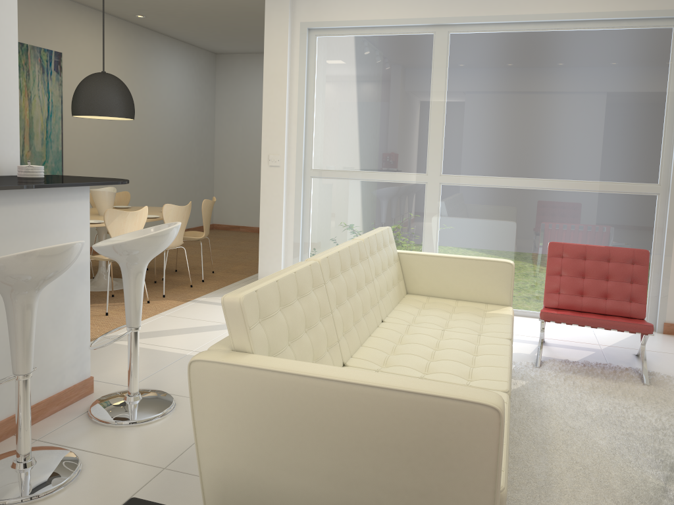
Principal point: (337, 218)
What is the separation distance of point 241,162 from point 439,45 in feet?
19.1

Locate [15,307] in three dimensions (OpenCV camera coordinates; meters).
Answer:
(-1.28, 0.36, 2.32)

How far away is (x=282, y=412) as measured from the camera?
177 centimetres

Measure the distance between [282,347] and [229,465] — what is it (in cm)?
43

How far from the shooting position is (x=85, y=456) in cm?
264

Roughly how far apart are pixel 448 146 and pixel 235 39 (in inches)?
199

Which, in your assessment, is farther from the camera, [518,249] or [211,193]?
[211,193]

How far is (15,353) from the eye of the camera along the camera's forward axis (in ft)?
7.74

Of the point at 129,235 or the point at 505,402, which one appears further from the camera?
the point at 129,235

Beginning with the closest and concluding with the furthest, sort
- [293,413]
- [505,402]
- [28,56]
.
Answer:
1. [293,413]
2. [505,402]
3. [28,56]

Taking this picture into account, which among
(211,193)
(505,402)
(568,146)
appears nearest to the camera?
(505,402)

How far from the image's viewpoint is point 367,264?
3358 millimetres

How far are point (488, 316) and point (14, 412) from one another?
2.69m

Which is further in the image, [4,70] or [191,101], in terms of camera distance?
[191,101]

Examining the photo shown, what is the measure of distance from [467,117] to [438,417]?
13.6 ft

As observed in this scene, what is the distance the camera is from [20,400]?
2393mm

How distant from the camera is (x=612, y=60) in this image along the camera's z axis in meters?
4.99

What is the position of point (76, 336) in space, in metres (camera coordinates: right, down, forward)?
(-1.42, 0.65, 3.19)

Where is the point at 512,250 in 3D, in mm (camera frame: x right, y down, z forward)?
(1618, 302, 5375)

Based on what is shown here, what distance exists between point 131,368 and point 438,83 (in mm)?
3721

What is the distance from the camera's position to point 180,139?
31.5 feet

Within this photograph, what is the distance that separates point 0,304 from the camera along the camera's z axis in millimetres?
2696

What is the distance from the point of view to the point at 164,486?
2422mm
